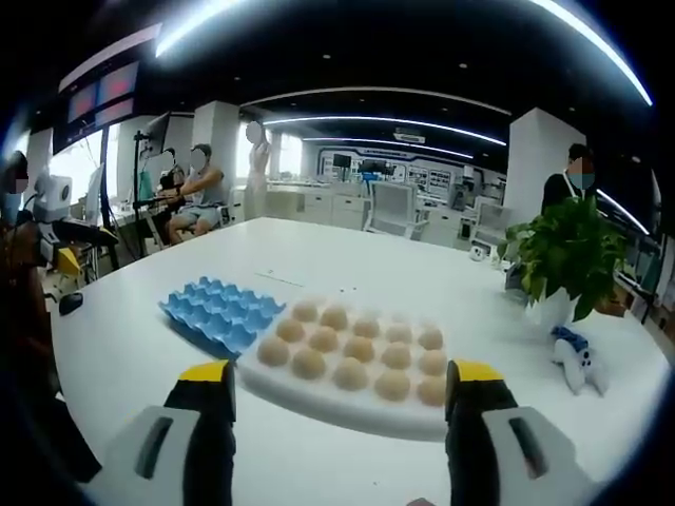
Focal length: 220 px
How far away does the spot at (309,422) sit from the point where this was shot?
I'd say 20.7 cm.

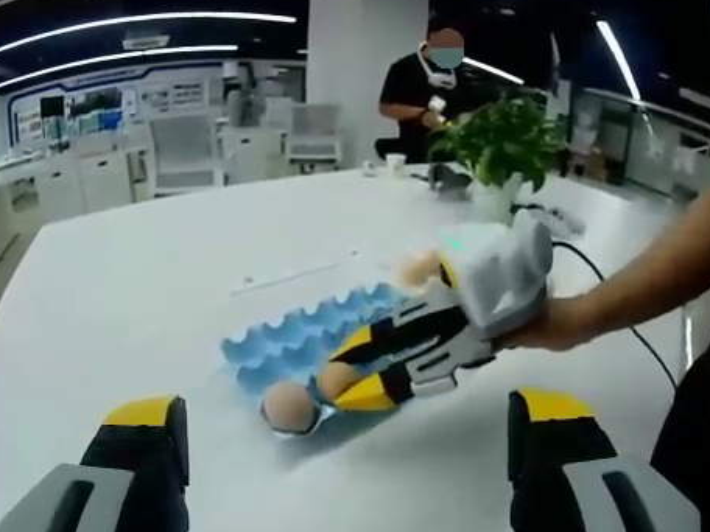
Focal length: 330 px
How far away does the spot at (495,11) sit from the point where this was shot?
I'd say 314.4 cm.

